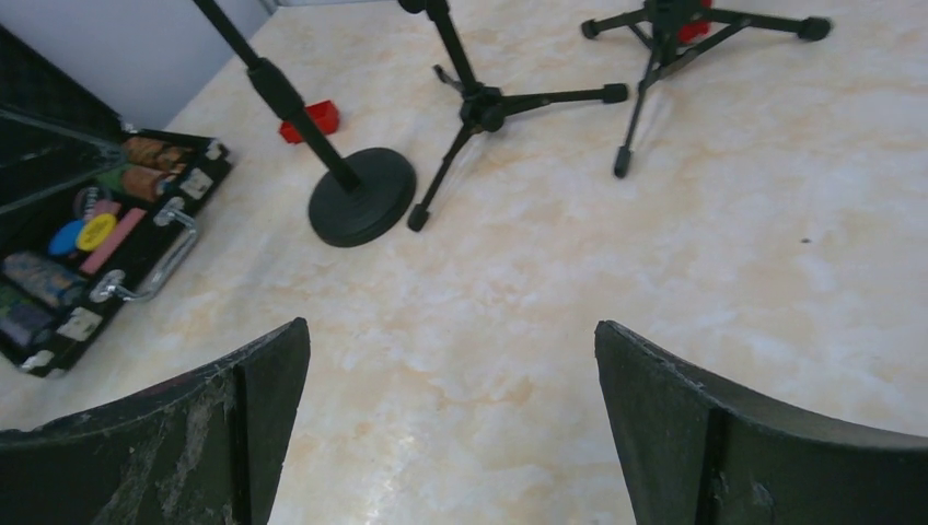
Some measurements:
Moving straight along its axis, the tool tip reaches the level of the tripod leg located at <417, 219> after 0.205 meters.
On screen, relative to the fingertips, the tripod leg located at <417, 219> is higher.
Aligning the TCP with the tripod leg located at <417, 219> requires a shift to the left.
